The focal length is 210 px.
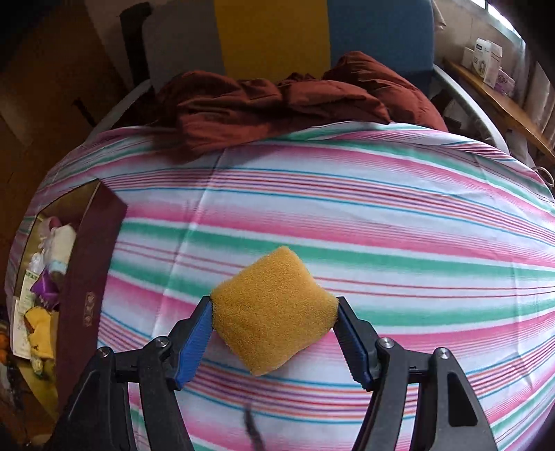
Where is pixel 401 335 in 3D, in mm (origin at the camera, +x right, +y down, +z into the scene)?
(92, 68, 126)

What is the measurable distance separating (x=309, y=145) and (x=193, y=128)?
0.131m

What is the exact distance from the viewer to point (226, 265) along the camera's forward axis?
0.169 meters

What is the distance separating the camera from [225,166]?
0.723 ft

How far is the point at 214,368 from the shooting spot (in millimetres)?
132

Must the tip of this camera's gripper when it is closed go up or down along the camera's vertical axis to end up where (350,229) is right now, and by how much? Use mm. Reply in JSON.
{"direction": "up", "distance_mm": 47}

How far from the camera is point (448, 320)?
121 millimetres

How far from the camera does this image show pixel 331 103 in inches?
7.70

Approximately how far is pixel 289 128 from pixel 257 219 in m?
0.113

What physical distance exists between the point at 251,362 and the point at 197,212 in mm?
145

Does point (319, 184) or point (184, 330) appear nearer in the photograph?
point (184, 330)

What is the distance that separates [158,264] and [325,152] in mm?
204

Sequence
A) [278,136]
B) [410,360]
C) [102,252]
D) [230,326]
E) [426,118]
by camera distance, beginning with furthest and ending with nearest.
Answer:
[426,118], [278,136], [102,252], [230,326], [410,360]

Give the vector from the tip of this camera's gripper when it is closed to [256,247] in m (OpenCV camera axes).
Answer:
(-0.016, -0.032, 0.045)

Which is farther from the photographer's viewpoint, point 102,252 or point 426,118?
point 426,118

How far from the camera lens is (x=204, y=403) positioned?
122mm

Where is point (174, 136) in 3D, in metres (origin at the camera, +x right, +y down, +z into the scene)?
(-0.146, -0.155, 0.262)

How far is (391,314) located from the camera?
0.134m

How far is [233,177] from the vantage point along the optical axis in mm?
211

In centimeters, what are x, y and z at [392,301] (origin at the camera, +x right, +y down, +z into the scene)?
(8.7, 4.4, 13.8)

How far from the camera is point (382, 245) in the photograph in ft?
0.516

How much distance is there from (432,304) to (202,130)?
0.274 meters

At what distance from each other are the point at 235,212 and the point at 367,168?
5.54 inches

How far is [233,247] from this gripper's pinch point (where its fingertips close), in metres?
0.067

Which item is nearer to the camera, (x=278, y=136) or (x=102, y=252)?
(x=102, y=252)

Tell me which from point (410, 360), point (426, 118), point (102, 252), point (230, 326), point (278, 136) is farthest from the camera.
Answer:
point (426, 118)

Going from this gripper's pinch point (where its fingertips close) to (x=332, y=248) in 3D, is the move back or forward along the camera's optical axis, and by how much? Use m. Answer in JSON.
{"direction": "forward", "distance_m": 0.034}
